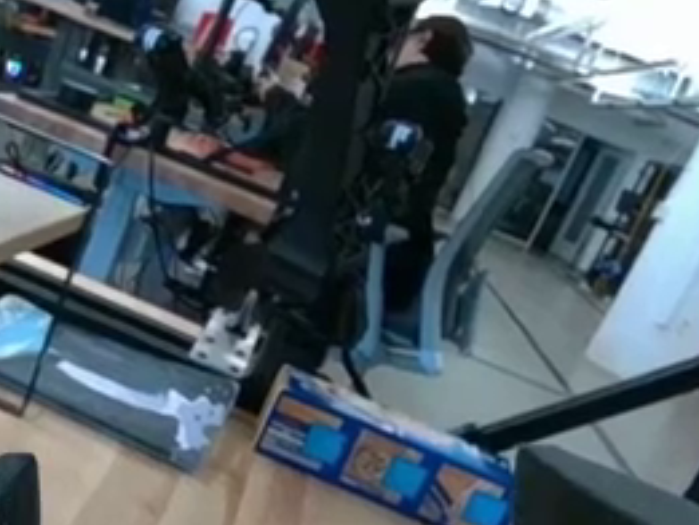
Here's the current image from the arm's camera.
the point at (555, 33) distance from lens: 481.5cm
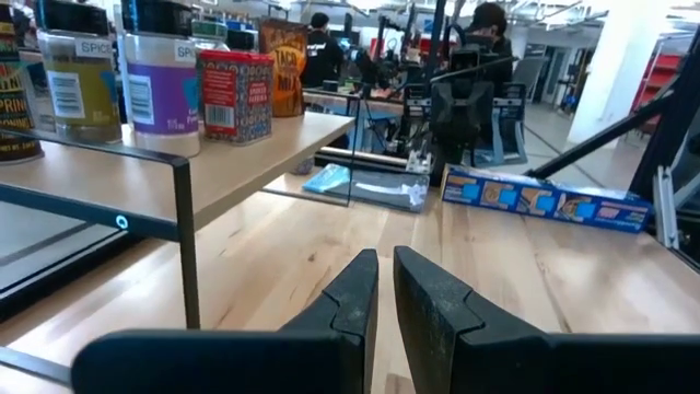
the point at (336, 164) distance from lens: 79.3cm
